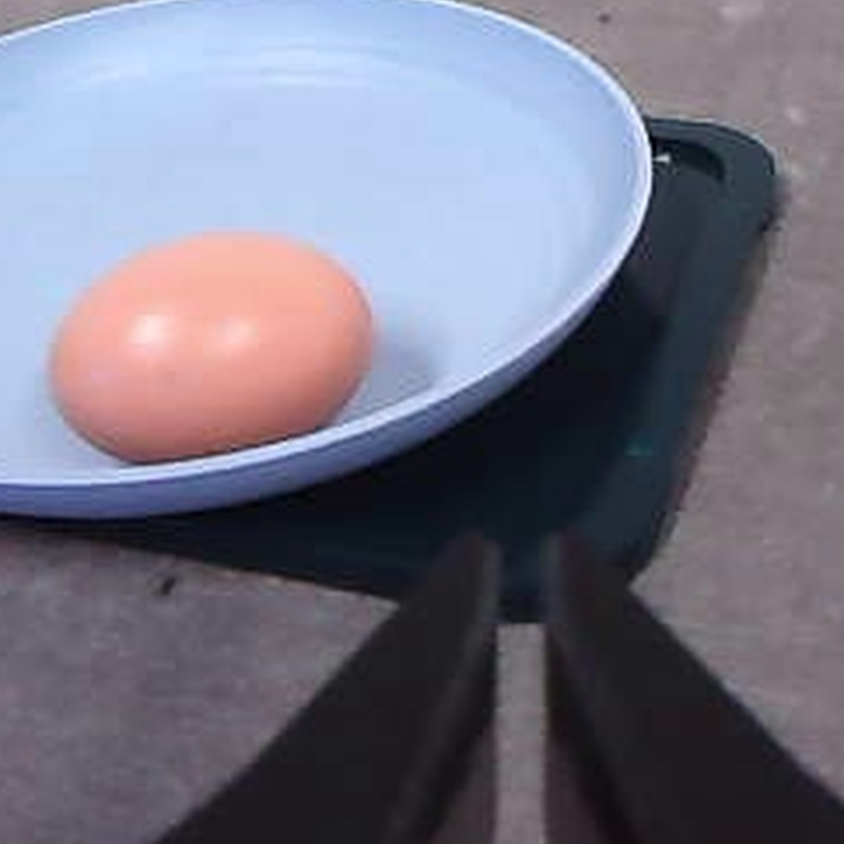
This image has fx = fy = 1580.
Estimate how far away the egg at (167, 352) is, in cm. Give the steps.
Physical span ≈ 6.0 cm
Opposite edges: (49, 376), (368, 312)
Apparent span = sqrt((368 - 49)^2 + (376 - 312)^2) = 325 px
Distance from the camera = focal length * physical span / apparent span = 1580 * 6.0 / 325 = 29.2 cm
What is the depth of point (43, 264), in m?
0.37
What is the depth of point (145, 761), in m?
0.26
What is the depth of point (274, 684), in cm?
27.1
